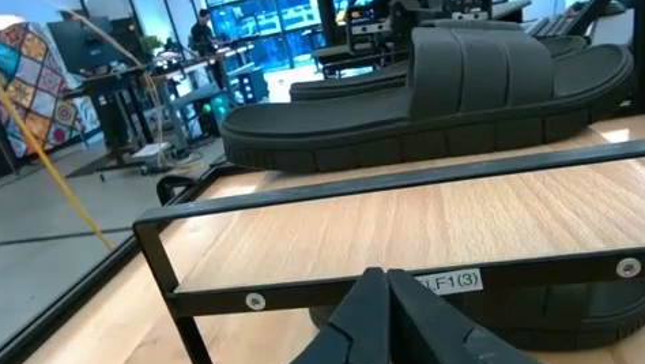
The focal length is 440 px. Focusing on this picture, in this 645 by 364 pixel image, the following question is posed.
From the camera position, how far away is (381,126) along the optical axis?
0.822 ft

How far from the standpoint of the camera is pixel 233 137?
10.77 inches

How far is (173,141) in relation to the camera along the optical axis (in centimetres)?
493.9

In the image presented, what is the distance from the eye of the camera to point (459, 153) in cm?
24.8

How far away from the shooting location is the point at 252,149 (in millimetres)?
268

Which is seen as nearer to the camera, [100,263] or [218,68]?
[100,263]

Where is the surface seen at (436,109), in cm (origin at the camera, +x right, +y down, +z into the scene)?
(6.2, -3.9, 23.9)

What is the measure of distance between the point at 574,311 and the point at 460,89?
174mm

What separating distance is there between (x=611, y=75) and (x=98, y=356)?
1.489ft

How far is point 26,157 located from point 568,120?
6.50m

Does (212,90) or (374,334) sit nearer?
(374,334)

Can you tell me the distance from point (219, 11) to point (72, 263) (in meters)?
3.10

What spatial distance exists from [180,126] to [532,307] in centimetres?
492.6

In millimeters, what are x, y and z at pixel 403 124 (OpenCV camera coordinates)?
(45, -32, 245)

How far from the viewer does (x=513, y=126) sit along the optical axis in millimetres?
232

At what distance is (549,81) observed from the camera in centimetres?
22.7

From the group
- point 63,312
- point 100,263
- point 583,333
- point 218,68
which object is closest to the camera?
point 583,333

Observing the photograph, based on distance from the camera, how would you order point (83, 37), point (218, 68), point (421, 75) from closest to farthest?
point (421, 75)
point (83, 37)
point (218, 68)

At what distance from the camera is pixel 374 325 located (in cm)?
7.3

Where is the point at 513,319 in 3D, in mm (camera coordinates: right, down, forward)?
(135, 97, 297)

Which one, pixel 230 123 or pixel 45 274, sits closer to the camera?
pixel 230 123

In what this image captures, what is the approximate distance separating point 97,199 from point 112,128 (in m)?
0.85

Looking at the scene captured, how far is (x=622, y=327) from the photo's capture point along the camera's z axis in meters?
0.27
